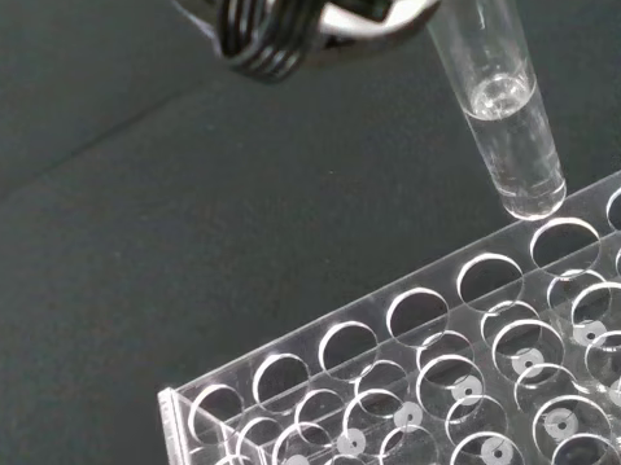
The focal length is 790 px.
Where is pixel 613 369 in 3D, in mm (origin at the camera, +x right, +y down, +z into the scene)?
(103, 47, 278)

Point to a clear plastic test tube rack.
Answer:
[472,422]

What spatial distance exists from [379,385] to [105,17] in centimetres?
33.0

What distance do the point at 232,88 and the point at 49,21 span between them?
181 millimetres

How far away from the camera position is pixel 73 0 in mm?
533

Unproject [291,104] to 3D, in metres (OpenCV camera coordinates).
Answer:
(-0.010, -0.066, 0.407)

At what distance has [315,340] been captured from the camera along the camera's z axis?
254mm

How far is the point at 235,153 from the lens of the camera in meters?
0.404

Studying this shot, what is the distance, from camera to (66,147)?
45.9 cm

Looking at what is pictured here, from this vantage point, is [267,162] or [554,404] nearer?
[554,404]

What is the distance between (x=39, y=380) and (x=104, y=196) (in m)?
0.104

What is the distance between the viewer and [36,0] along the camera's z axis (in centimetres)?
55.1

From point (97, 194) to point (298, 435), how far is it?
19.4cm

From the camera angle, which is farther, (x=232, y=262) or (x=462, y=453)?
(x=232, y=262)

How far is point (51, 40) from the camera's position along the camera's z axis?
52.0 centimetres

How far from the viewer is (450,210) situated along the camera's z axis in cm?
34.0

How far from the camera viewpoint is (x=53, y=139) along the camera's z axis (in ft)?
1.536

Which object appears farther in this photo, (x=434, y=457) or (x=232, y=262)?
(x=232, y=262)
